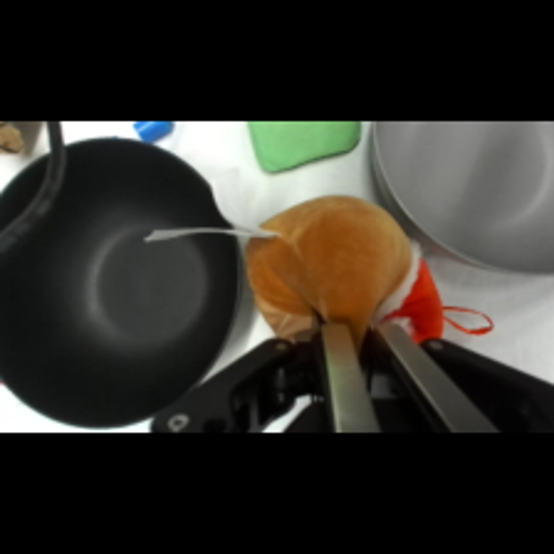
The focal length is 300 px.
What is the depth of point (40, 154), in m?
0.25
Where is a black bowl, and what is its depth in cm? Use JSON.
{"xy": [112, 278], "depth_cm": 24.1}
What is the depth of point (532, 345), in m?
0.21
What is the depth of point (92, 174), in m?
0.20
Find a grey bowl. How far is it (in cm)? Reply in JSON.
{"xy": [476, 186], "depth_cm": 21.3}
